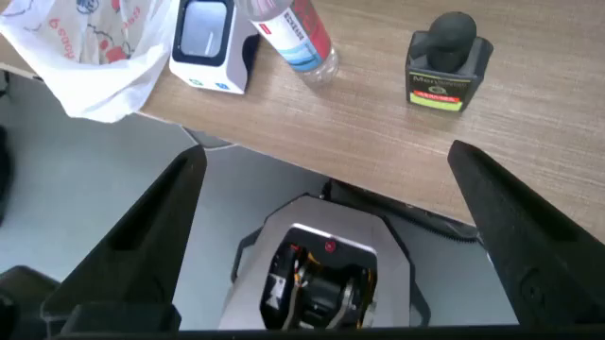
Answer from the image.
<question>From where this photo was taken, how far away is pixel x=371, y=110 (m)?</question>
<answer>Looks like 0.366 m.</answer>
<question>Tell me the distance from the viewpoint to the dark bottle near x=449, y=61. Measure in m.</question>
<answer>Estimated at 0.238 m.</answer>
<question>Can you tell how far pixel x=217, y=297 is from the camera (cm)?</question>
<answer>121.1 cm.</answer>
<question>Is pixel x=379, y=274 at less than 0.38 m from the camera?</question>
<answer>No</answer>
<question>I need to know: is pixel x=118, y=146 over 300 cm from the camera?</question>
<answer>No</answer>
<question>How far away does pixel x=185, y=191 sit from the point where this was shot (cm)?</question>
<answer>About 10.6 cm from the camera.</answer>
